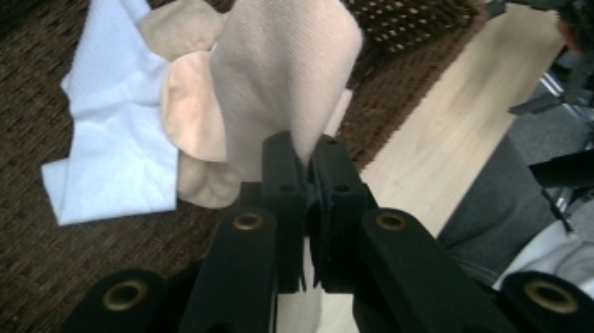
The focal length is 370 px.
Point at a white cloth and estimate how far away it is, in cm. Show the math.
Position in the image: (114, 177)
Edges: (91, 3), (116, 217)
Span in pixels = √((116 - 91)² + (217 - 3)²) = 215 px
Physical span ≈ 15.9 cm
Distance from the camera = focal length · physical span / span in pixels = 370 · 15.9 / 215 = 27.4 cm
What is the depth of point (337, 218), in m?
0.079
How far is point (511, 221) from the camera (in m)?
0.472
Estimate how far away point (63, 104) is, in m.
0.282
